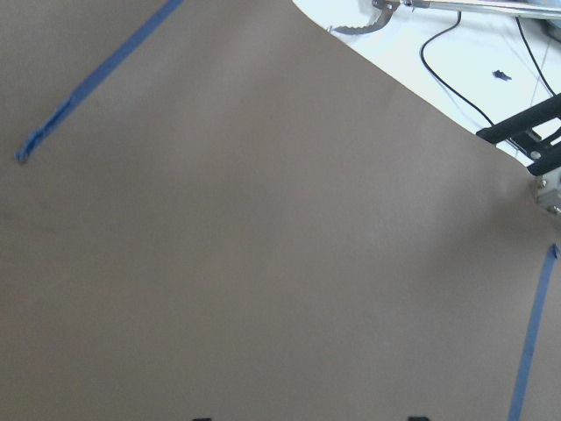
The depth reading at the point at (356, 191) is 34 cm.
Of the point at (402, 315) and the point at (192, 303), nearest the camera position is the point at (192, 303).
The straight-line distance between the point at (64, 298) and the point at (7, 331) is 3 cm.
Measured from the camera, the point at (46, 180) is 27 cm away.
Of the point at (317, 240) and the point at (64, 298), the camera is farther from the point at (317, 240).
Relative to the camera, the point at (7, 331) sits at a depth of 24 cm.
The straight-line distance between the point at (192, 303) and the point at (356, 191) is 16 cm.
